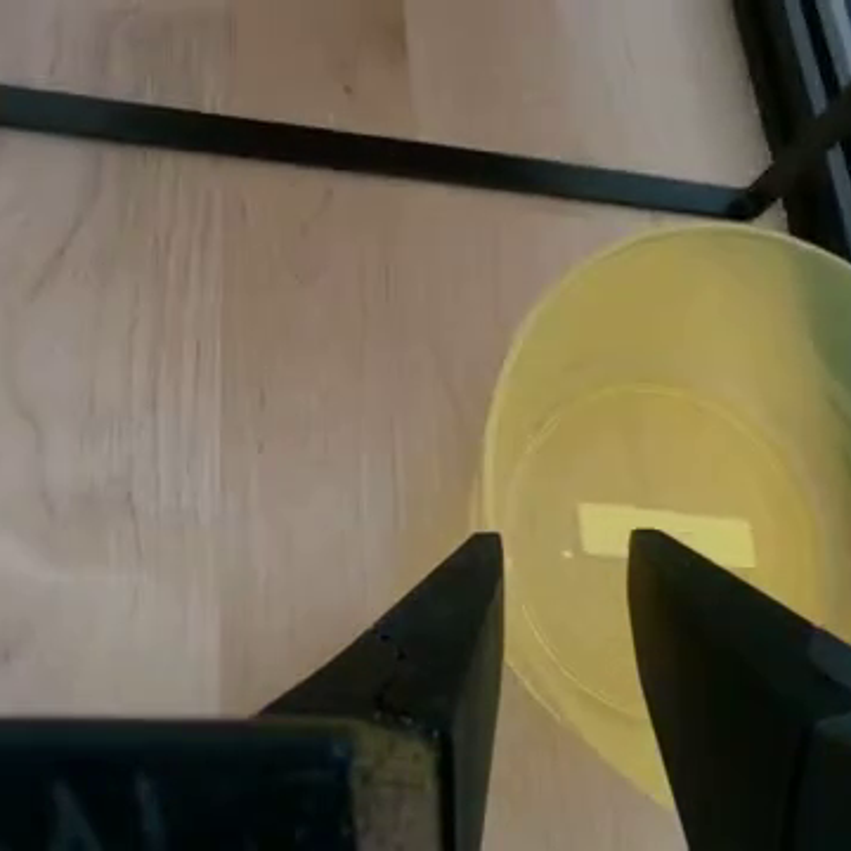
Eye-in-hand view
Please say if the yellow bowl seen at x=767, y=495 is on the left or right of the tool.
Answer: Right for the yellow bowl seen at x=767, y=495.
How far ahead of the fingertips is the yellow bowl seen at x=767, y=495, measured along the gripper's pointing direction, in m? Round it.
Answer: I'd say 0.07 metres.
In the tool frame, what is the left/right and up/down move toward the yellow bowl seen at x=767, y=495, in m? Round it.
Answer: You'd move 0.06 metres right and 0.02 metres down.
